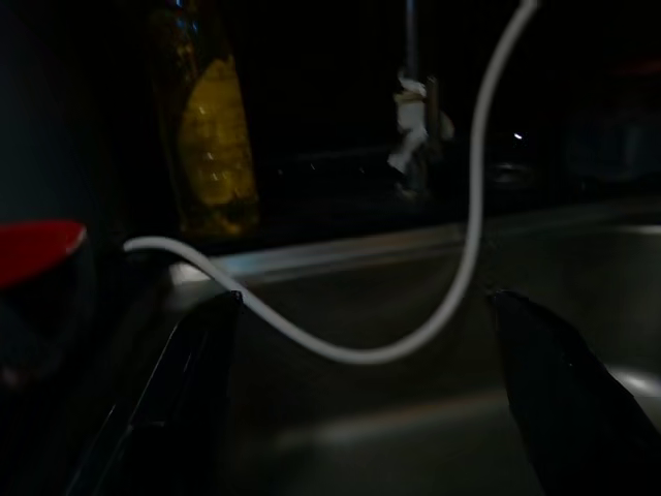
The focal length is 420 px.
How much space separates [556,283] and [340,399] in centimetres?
25.1

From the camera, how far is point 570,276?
1.387 ft

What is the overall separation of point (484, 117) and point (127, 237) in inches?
13.76

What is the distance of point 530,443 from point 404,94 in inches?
14.64

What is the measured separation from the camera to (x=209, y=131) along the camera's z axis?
40.1 centimetres

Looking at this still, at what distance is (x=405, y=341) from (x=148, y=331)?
0.22 meters

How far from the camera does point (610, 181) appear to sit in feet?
1.46

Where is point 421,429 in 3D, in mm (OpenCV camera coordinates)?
(94, 203, 430)

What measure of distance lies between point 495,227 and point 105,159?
374 mm

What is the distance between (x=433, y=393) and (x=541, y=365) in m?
0.39

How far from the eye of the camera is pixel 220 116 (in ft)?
1.30

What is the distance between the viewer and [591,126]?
447 millimetres

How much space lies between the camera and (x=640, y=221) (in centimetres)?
41.4

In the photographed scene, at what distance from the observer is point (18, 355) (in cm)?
18.4

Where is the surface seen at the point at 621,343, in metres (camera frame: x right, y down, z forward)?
(0.308, 0.117, 0.440)

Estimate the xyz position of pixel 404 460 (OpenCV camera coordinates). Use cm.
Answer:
(7.1, 22.4, 40.6)

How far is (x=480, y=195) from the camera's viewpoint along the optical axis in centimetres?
39.5

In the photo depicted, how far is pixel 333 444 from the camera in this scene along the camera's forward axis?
422 millimetres
